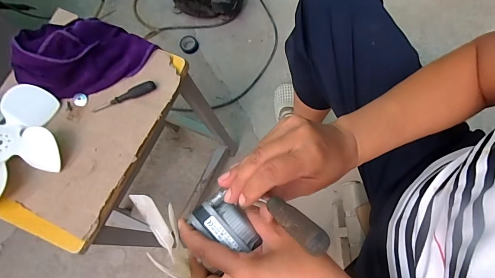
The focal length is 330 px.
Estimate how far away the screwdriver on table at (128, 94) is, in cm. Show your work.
Edges: (92, 111), (156, 84)
Actual size: about 10.8 cm
Size in pixels = sqrt((156 - 92)^2 + (111 - 84)^2) = 69 px
Depth = focal length * actual size / size in pixels = 330 * 10.8 / 69 = 51.7 cm
